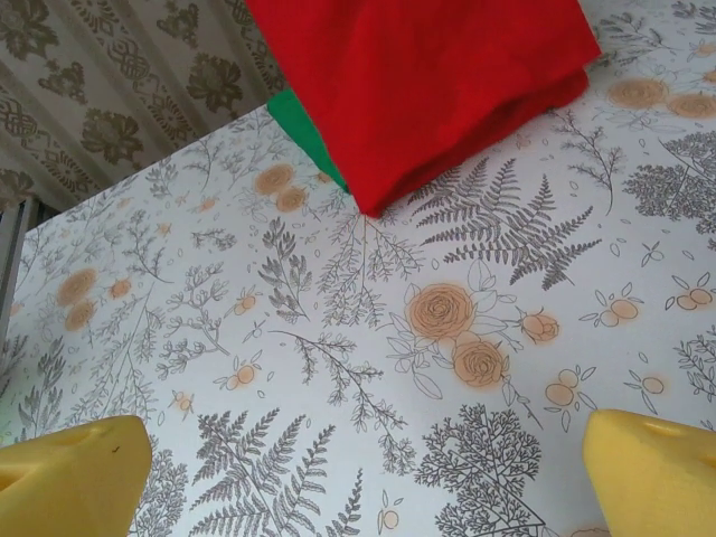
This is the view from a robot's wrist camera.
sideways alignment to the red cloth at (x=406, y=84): 3.2cm to the right
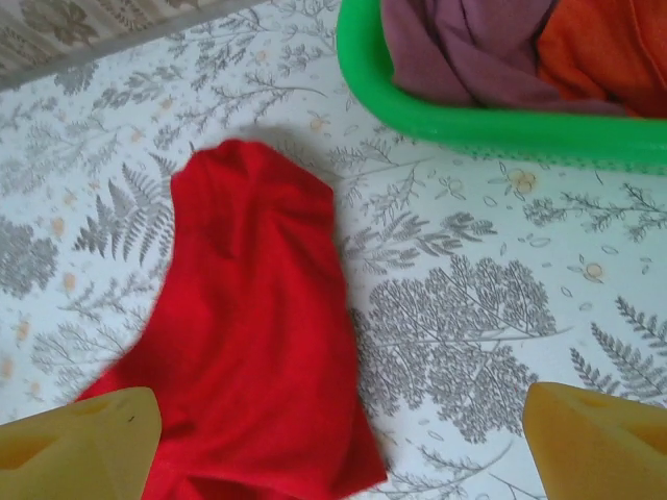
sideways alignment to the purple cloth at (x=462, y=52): 6.2cm to the right
